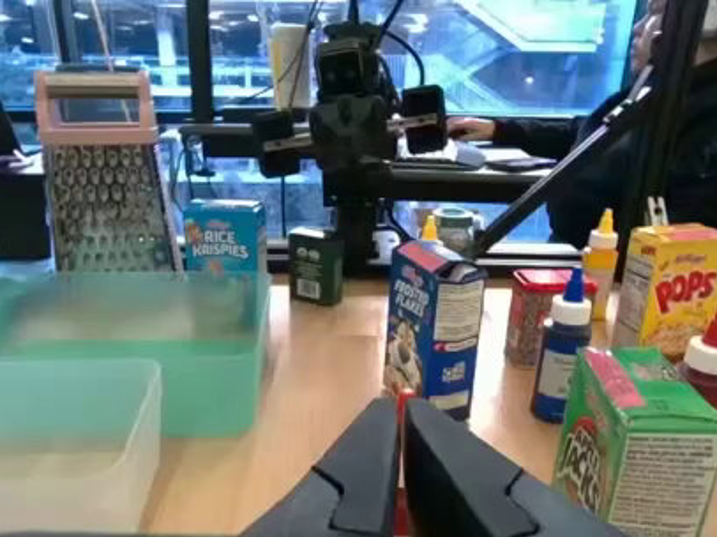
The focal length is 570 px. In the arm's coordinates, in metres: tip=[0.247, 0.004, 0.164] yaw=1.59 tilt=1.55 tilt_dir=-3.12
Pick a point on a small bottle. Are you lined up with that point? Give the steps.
Small bottle: at (567, 334)
Where the gripper would land, going straight down: below the picture
Error right in the picture ≈ 0.156 m
Error up in the picture ≈ 0.287 m
Picture right, in the arm's axes = (cos(yaw), sin(yaw)) = (cos(1.59), sin(1.59)) = (-0.019, 1.000)
Picture up, in the arm's axes = (-sin(yaw), cos(yaw)) = (-1.000, -0.019)
Move = error right × picture right + error up × picture up = 0.156 × (-0.019, 1.000) + 0.287 × (-1.000, -0.019) = (-0.290, 0.151) m
Goal = tip + move = (0.247, 0.004) + (-0.290, 0.151) = (-0.043, 0.155) m
Distance to move = √((-0.290)² + 0.151²) = 0.327 m
Lined up (within 0.02 m)? 0.327 ≥ 0.02, so no
